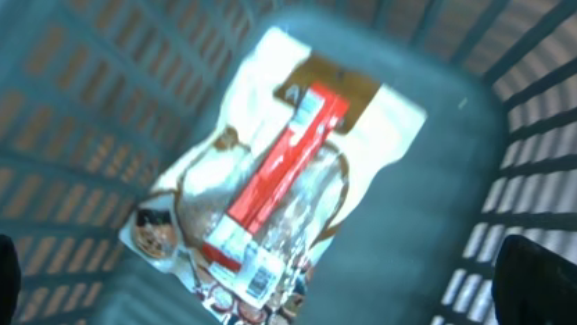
From the hand's current position, the packet at pixel (233, 225) is to the left.
To be level with the packet at pixel (233, 225), the gripper must still advance 19.4 cm.
